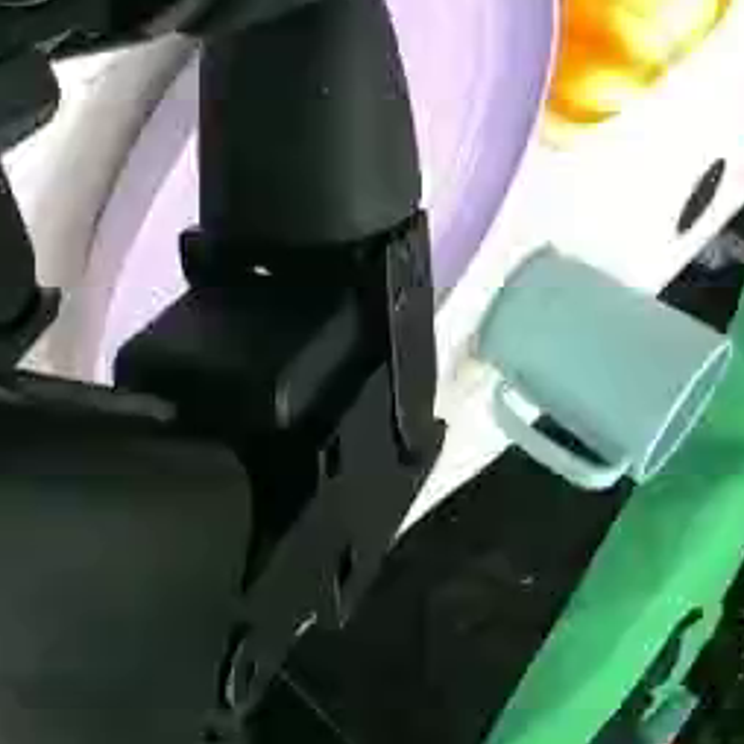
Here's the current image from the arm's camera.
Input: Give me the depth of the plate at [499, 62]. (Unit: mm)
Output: 383 millimetres.
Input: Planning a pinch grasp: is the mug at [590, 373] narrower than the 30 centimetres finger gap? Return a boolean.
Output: True
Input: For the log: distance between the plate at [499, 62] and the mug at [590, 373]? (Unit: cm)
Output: Around 19.8 centimetres, point to point.
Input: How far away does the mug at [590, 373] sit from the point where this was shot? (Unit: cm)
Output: It's about 52.1 centimetres away.
